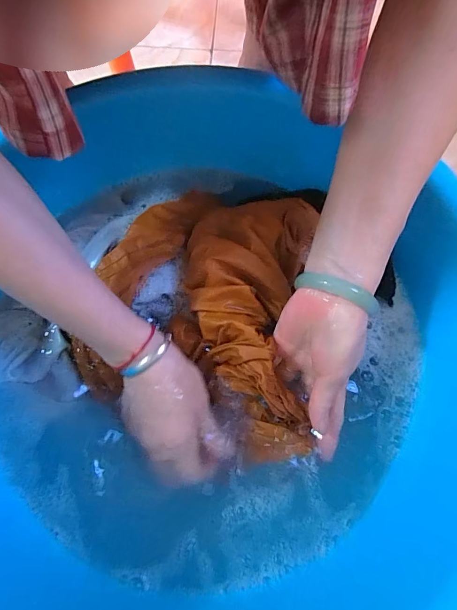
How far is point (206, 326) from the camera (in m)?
0.32
